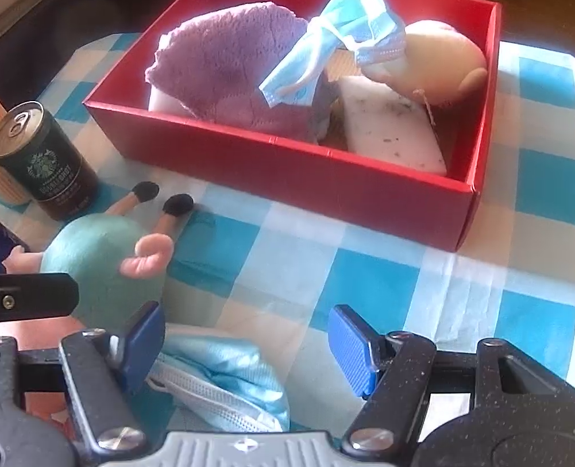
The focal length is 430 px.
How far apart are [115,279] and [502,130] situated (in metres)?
0.290

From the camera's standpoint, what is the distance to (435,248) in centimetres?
26.2

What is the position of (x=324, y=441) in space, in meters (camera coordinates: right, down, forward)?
(0.006, 0.031, 0.059)

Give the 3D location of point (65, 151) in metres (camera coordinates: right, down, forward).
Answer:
(-0.165, -0.060, 0.285)

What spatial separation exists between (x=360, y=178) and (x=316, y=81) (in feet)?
0.219

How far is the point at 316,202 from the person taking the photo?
0.279 meters

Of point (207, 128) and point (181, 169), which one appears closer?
point (207, 128)

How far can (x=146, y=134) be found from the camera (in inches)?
11.59

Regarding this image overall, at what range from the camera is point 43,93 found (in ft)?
1.414

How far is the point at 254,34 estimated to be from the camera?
264 mm

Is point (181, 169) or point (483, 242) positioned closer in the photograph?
point (483, 242)

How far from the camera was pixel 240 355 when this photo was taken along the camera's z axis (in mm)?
224

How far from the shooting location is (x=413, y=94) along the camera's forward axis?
0.867 feet

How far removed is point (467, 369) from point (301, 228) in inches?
8.19

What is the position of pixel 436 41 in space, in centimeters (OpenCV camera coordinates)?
(10.1, -12.5, 25.2)

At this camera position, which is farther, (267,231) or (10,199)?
(10,199)

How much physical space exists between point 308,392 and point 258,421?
3.6 cm

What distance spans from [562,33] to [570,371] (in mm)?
817

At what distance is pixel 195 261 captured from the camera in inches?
11.39

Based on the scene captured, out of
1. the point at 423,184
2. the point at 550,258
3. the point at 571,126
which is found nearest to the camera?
the point at 423,184

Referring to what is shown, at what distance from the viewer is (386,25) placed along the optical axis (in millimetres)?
213

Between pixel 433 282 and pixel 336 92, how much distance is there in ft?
0.502

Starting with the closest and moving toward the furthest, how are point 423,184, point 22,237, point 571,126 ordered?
point 423,184
point 571,126
point 22,237
